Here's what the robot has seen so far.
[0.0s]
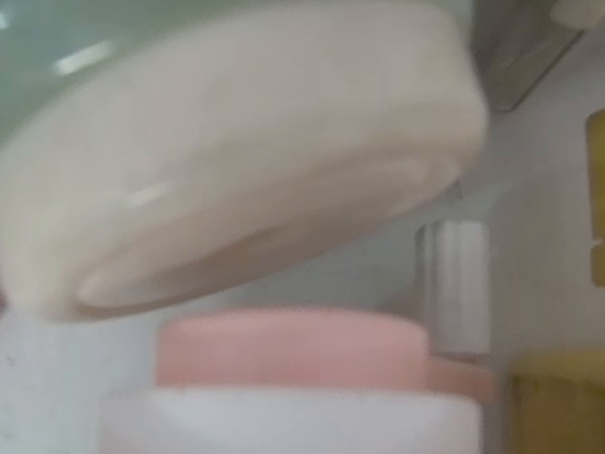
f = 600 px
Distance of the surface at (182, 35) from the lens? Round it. around 5 cm
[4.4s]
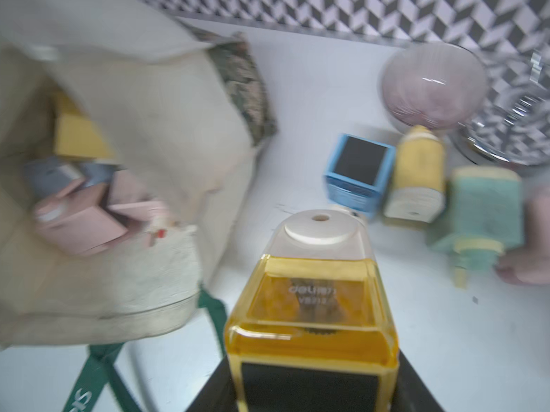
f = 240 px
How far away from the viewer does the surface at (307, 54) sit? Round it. around 42 cm
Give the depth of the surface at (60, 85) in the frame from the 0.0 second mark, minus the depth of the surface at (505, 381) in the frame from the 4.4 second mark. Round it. -16 cm
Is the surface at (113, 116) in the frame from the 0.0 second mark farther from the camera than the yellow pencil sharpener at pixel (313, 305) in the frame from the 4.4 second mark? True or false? false
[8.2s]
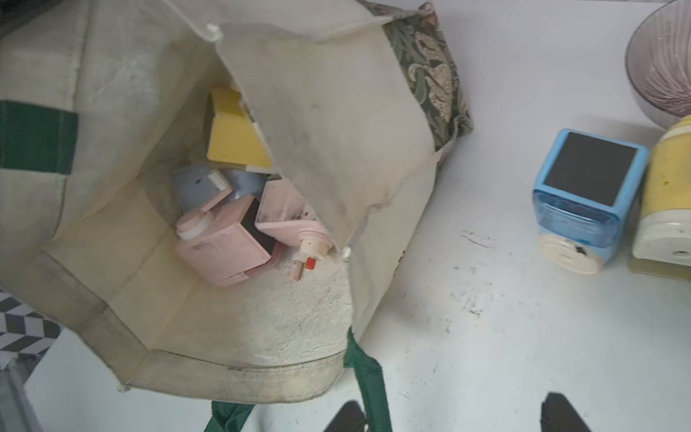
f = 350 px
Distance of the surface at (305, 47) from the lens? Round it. around 21 cm
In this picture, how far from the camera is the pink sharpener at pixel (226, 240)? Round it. around 38 cm
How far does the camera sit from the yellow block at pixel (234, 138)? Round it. around 37 cm
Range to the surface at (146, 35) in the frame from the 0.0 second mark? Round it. around 5 cm
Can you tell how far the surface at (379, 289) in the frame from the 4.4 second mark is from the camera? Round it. around 7 cm
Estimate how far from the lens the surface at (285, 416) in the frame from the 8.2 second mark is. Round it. around 32 cm
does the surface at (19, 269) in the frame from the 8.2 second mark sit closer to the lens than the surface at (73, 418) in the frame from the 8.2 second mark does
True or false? true
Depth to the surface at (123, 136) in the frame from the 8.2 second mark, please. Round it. around 30 cm
